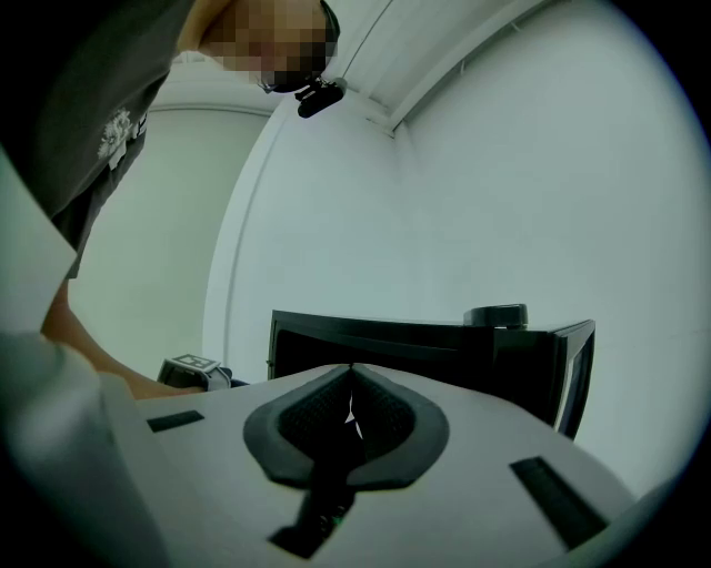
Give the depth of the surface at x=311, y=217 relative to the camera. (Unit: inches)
Estimated at 31.5 inches.
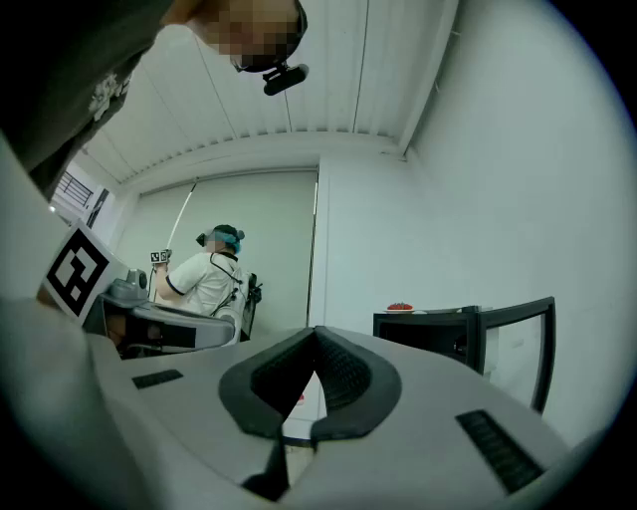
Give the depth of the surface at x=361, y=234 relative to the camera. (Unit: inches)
Estimated at 45.1 inches.
